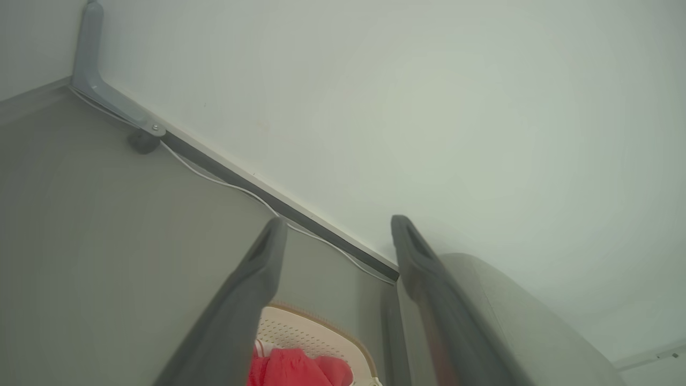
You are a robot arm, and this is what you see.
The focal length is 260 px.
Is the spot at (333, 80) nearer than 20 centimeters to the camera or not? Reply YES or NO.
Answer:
NO
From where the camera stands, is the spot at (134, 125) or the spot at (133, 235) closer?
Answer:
spot at (133, 235)
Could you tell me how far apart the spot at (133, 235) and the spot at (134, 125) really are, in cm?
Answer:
28.0
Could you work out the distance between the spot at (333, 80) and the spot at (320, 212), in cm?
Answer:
38.7
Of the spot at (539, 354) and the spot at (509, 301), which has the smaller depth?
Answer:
spot at (539, 354)
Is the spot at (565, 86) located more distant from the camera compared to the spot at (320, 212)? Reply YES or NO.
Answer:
NO
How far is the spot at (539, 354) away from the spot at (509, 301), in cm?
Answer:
12.0
